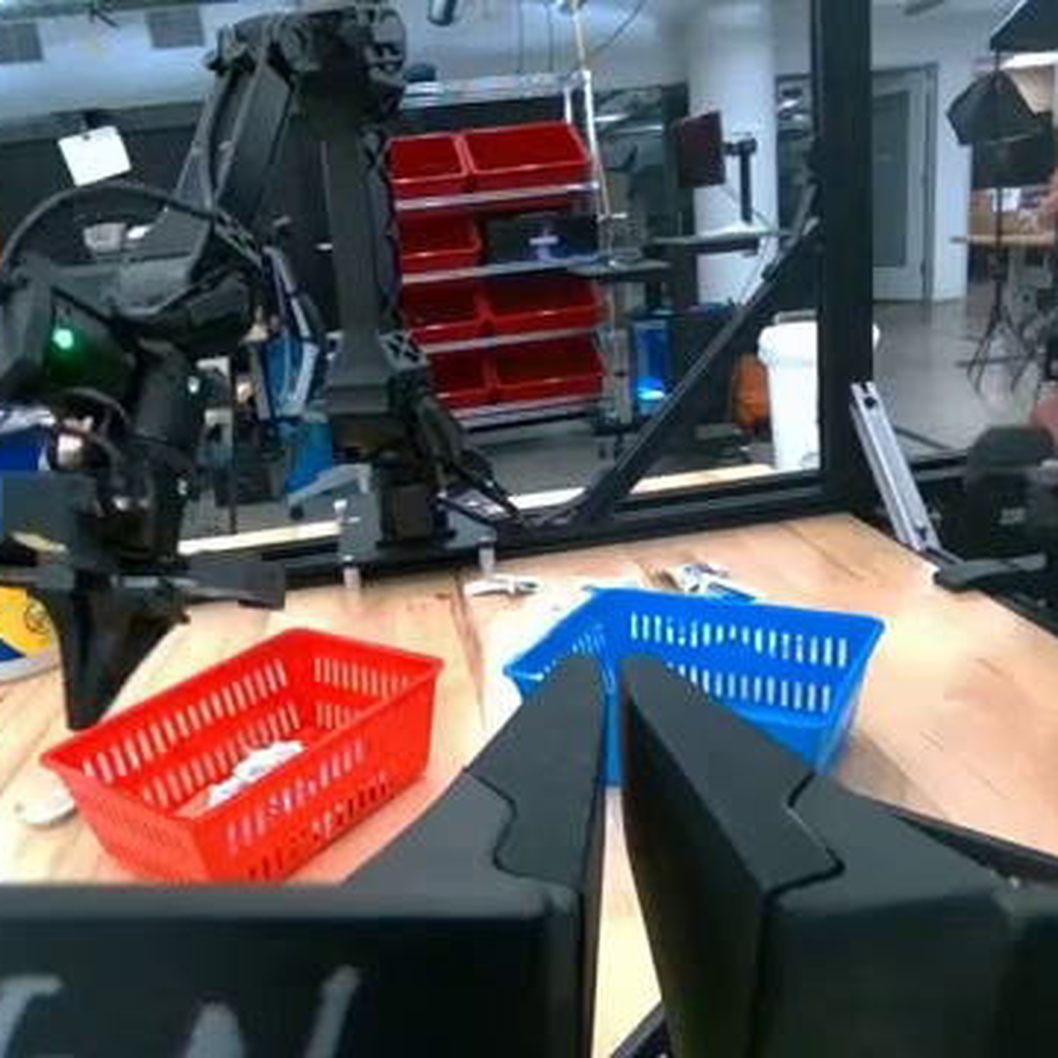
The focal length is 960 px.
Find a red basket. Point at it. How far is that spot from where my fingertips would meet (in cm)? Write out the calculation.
Where the fingertips would meet: at (616, 704), depth ≈ 11.0 cm
Red basket: at (333, 692), depth ≈ 50.4 cm
Forward = object depth - fingertip depth = 50.4 - 11.0 = 39.4 cm
Right of the fingertips ≈ -11.3 cm
Down from the fingertips ≈ 6.3 cm
Total distance = sqrt(forward^2 + right^2 + down^2) = sqrt(39.4^2 + (-11.3)^2 + 6.3^2) = 41.5 cm
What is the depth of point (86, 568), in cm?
47.9
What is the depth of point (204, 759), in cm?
46.8
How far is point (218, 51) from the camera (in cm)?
60.4
